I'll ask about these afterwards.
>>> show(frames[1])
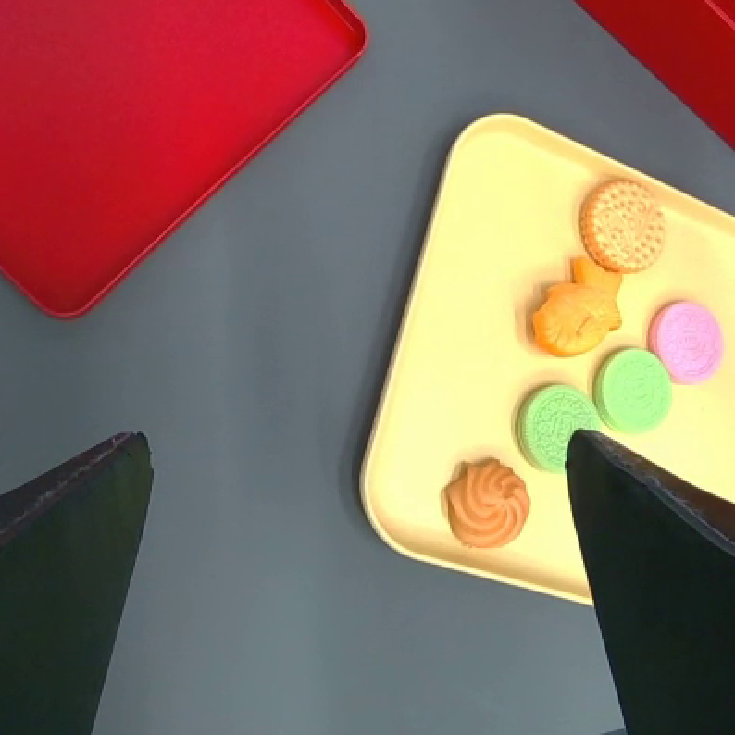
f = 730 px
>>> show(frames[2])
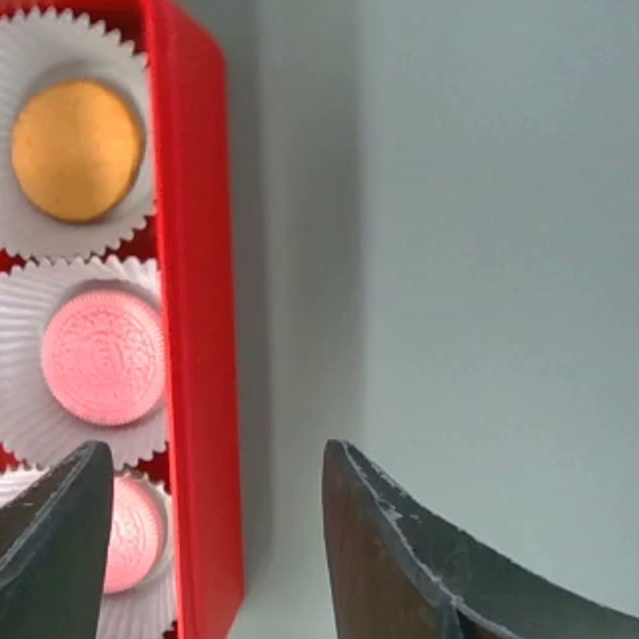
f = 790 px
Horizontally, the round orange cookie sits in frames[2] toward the left.
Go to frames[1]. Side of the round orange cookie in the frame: right.
